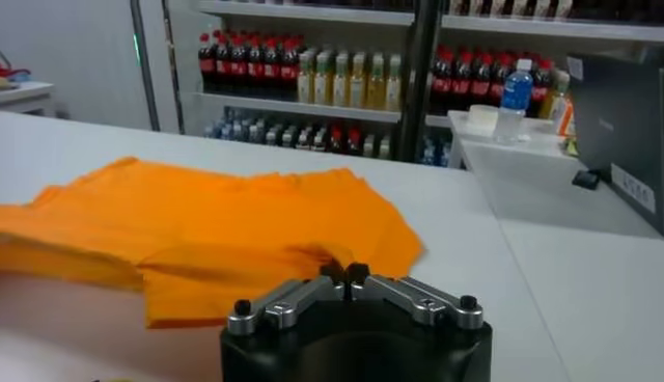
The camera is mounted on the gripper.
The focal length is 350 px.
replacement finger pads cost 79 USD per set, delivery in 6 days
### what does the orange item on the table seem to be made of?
It seems to be made of soft fabric.

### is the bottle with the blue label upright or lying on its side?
It's standing upright.

### Depth of the spot at (110, 78) from the viewer in cm? Answer in JSON.
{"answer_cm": 213.5}

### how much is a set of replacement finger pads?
79 USD

### camera to the laptop near (623, 135) distance pls
Give it in cm. Answer in JSON.
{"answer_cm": 56.7}

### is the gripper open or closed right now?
It looks closed, with the fingertips meeting in the middle.

